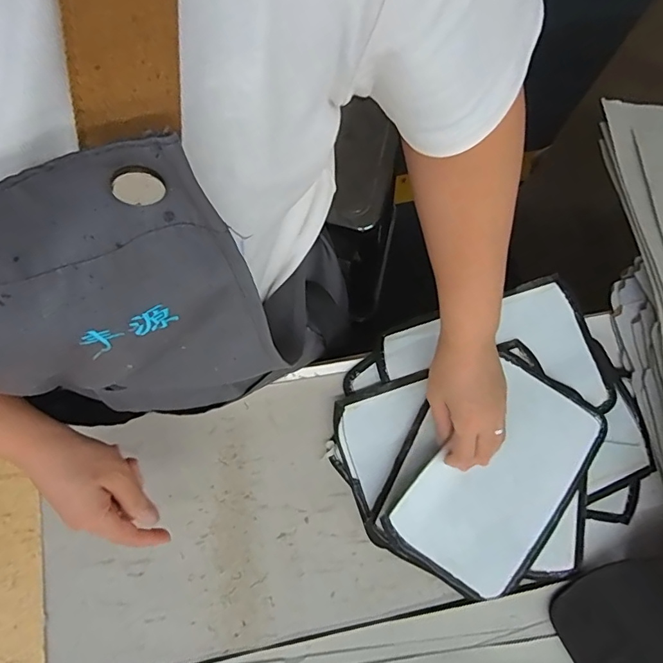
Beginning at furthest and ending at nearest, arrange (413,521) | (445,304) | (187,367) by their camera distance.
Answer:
(413,521) > (445,304) > (187,367)

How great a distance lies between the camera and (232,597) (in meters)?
0.45

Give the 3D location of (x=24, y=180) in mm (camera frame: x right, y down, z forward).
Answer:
(-79, -39, 121)

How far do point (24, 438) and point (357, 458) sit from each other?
0.29 m

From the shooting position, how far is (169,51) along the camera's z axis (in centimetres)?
12.2

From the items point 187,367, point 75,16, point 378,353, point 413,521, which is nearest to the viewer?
point 75,16

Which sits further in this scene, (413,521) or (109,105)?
(413,521)

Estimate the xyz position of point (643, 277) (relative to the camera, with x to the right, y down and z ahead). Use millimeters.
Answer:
(328, -56, 496)

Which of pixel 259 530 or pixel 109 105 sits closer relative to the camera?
pixel 109 105

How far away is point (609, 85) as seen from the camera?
73.0 centimetres

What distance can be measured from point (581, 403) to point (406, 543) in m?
0.22

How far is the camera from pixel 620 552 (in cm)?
46.6

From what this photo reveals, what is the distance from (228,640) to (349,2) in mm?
504

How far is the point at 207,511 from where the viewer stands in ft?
1.53

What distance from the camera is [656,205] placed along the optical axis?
510 millimetres

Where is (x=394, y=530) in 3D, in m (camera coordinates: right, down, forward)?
(0.059, 0.187, 0.441)

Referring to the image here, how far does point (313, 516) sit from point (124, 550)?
187 millimetres

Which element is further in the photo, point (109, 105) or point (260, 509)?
point (260, 509)

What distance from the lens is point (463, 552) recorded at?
0.45 m

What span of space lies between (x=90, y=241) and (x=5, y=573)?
468mm

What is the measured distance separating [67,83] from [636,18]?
0.86 metres

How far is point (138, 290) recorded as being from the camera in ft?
0.55

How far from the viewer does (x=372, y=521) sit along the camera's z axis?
45.4cm
